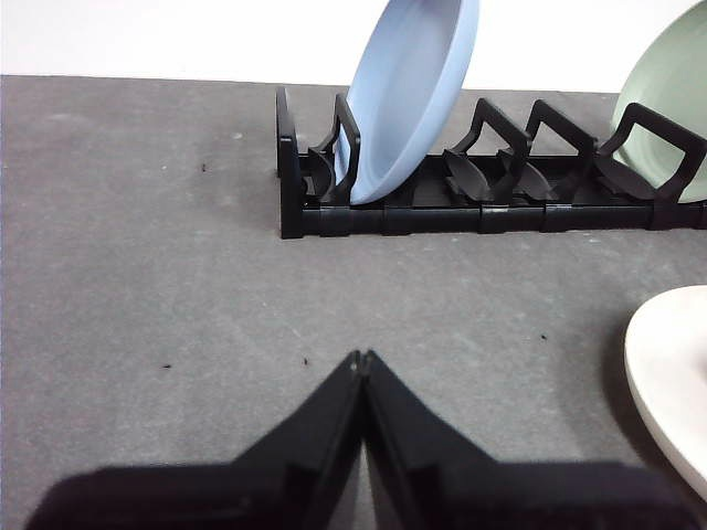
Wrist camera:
Q: Work out how far the rack near (485, 204) is from the camera's viewpoint. Report lengths in cm. Use a full sentence.
A: Measured from the camera, the rack near (485, 204) is 40.7 centimetres away.
Q: Is the spot at (460, 59) located more distant from the camera compared to the blue plate near (413, 95)? Yes or no?
A: no
Q: Between the rack near (485, 204) and the blue plate near (413, 95), what's the distance in cm? Use a full sentence.
A: Measured in 3D, the distance from the rack near (485, 204) to the blue plate near (413, 95) is 10.4 centimetres.
Q: what is distance of the spot at (539, 300) to the camera
Report lengths in cm. Use a full sentence.
A: The distance between the camera and the spot at (539, 300) comes out to 34.2 centimetres.
Q: Please report the distance between the lens and the spot at (682, 370). Report lengths in cm. Use a full sentence.
A: The camera is separated from the spot at (682, 370) by 29.2 centimetres.
Q: how much deeper in the frame is the spot at (242, 73) than the spot at (346, 276)
Report lengths in cm. Use a full sentence.
A: The front-to-back separation from the spot at (346, 276) back to the spot at (242, 73) is 33.4 centimetres.
